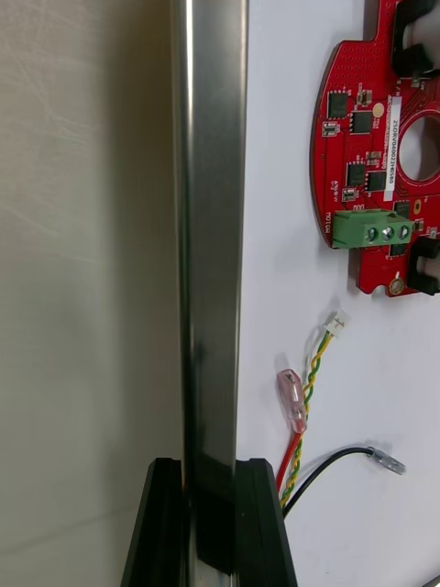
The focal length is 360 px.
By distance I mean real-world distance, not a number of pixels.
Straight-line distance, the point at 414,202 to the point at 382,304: 43 millimetres.
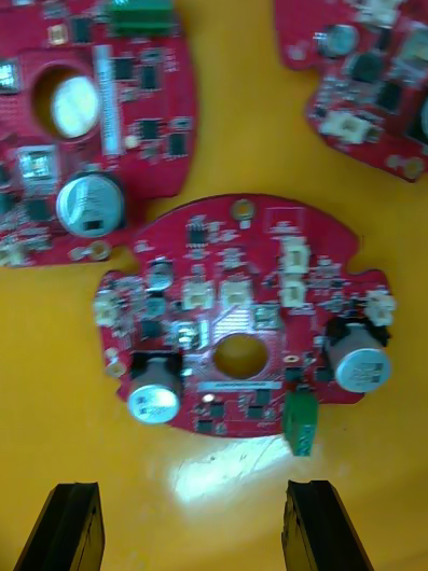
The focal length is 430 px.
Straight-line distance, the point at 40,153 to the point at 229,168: 55 millimetres.
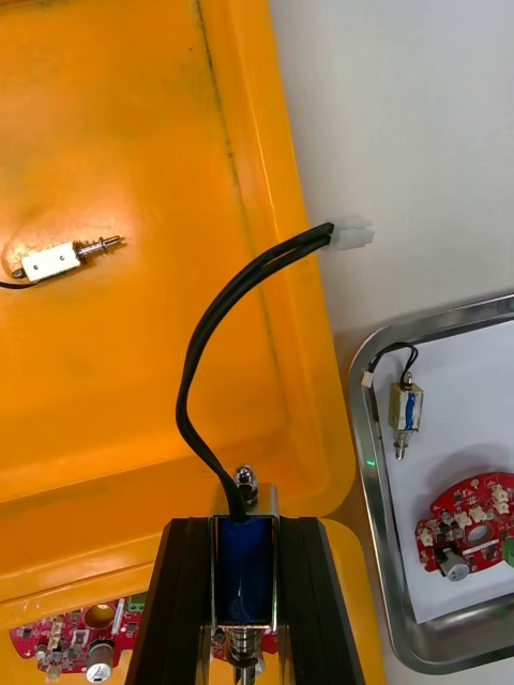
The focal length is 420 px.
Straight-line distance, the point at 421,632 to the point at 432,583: 35 millimetres.
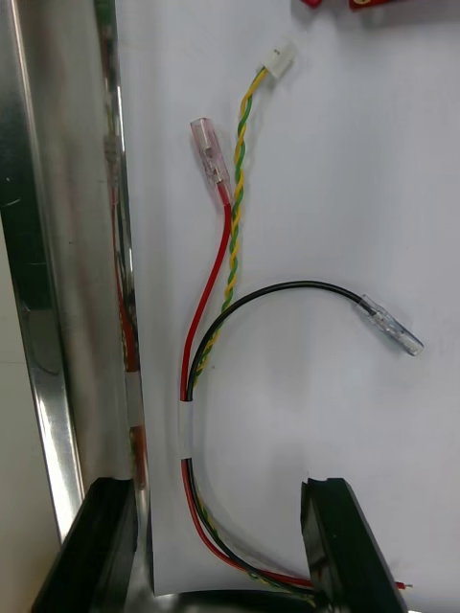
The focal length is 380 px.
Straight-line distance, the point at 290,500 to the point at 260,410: 39 millimetres.
